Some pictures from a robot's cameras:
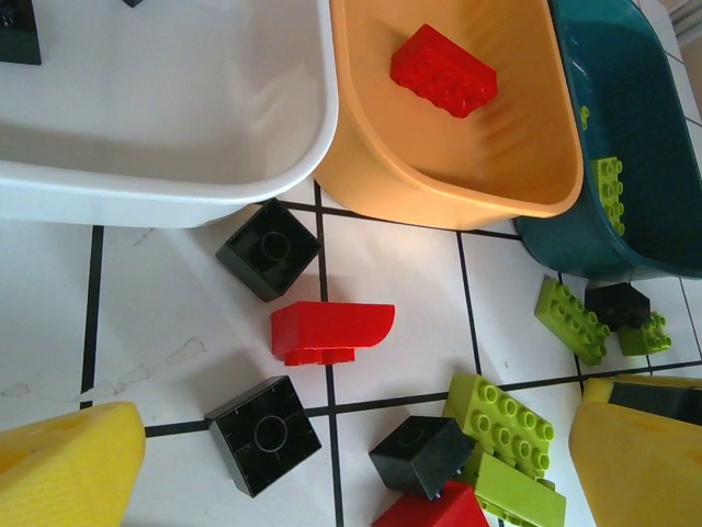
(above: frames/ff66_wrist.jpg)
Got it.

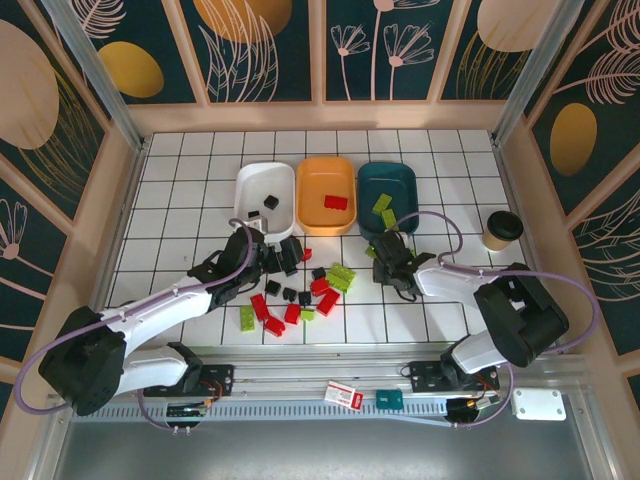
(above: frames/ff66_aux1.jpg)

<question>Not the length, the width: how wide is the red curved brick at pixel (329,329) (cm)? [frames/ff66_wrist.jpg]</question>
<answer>2.6</answer>
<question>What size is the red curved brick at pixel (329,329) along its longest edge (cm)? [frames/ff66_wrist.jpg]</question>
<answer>5.2</answer>
